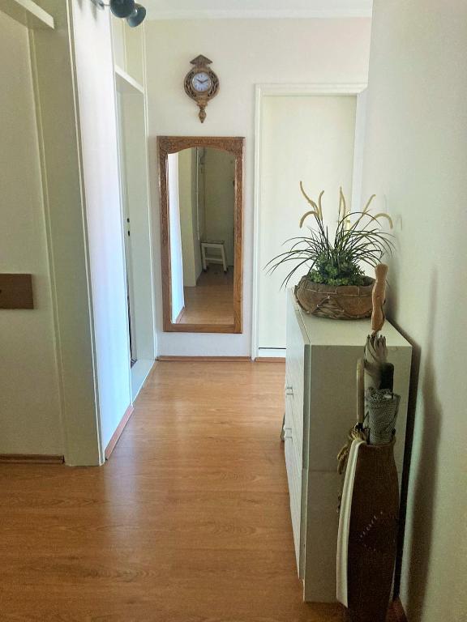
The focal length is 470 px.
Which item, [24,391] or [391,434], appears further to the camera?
[24,391]

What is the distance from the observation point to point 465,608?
1.08m

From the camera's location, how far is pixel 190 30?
131 inches

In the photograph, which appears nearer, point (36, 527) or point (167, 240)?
point (36, 527)

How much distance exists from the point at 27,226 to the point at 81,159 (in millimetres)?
397

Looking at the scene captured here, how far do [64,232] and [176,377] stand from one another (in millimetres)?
1679

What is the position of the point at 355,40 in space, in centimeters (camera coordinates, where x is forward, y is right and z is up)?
(326, 84, 186)

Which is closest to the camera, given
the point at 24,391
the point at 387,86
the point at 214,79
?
the point at 387,86

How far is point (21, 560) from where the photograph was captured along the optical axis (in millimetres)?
1811

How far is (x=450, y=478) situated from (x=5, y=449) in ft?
6.99

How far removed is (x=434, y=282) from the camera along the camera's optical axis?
134cm

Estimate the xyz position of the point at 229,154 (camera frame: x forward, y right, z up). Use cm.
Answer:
(349, -3, 115)

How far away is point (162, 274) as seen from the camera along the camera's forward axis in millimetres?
3725

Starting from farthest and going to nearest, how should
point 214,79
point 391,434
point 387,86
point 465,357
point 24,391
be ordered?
point 214,79 > point 24,391 > point 387,86 > point 391,434 > point 465,357

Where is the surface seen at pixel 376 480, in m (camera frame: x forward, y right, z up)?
(1.32, 0.40, -0.47)

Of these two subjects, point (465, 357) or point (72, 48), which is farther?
point (72, 48)

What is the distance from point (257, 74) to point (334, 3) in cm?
65

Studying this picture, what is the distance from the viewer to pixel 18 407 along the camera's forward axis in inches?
93.7

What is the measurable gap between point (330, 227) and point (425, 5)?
2.25 meters

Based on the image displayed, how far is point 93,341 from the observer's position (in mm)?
2301

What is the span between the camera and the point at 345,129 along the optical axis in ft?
11.6

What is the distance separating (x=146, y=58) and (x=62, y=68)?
1585mm

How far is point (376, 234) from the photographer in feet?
5.85
